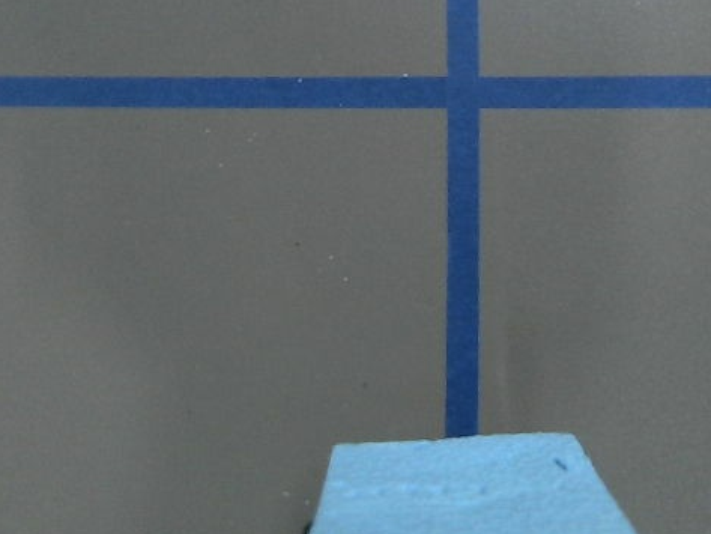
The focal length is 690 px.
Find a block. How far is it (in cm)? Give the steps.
Pixel: (511, 488)
Opposite edges: (323, 487), (605, 487)
Apparent span = 605 - 323 = 282 px
Physical span ~ 5.7 cm
Depth = focal length * physical span / apparent span = 690 * 5.7 / 282 = 13.9 cm
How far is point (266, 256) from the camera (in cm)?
21.8
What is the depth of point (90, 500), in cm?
21.7
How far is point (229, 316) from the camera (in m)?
0.218
